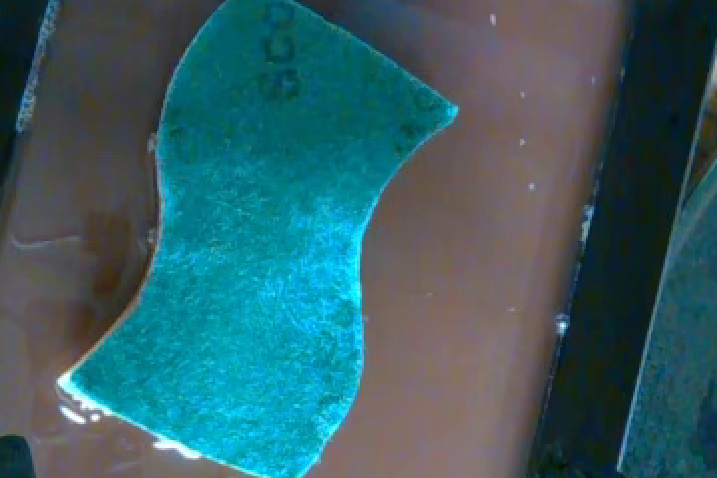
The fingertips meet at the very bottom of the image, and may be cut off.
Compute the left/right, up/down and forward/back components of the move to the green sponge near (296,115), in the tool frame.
0.003 meters right, 0.028 meters up, 0.094 meters forward
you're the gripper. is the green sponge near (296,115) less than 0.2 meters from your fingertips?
yes
